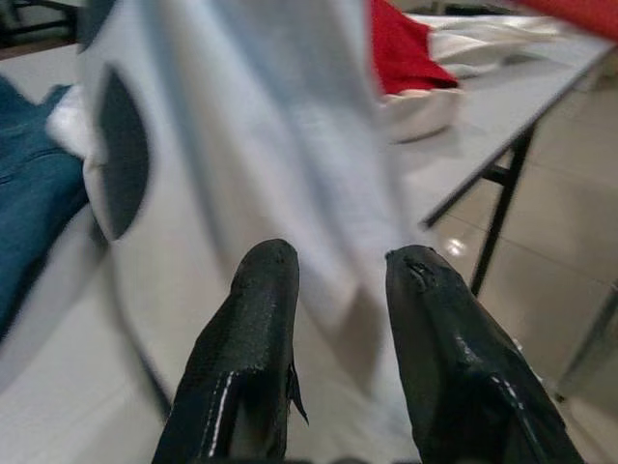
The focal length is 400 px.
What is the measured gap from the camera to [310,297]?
107 millimetres

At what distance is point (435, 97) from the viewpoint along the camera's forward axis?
13.56 inches

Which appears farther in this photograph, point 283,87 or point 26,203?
point 26,203

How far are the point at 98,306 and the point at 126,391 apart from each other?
60mm

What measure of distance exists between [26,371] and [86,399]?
0.129 feet

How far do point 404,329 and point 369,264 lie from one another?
0.096 feet

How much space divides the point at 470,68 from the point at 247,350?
1.669 ft

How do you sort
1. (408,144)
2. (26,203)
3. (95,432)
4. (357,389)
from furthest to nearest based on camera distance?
(408,144), (26,203), (95,432), (357,389)

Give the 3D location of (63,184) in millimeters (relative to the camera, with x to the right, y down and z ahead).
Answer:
(-167, -32, 264)

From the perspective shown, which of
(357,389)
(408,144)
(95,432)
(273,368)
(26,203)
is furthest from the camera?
(408,144)

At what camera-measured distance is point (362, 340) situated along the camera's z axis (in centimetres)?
10.7

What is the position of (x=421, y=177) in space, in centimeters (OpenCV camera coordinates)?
(9.0, -4.4, 31.8)

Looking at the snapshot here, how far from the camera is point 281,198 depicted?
0.114m

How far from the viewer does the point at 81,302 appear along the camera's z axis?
0.222 metres

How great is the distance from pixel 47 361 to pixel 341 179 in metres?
0.181

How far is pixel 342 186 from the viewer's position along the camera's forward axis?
11.4 centimetres

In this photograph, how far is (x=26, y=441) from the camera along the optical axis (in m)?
0.167

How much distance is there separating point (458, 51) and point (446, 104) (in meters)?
0.148

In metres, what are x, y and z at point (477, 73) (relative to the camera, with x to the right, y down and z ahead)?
(0.207, -0.195, 0.482)

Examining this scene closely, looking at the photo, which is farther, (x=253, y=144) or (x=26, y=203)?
(x=26, y=203)

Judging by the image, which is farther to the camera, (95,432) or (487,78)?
(487,78)

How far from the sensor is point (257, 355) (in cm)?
6.1

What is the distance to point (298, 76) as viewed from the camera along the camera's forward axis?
0.113 metres
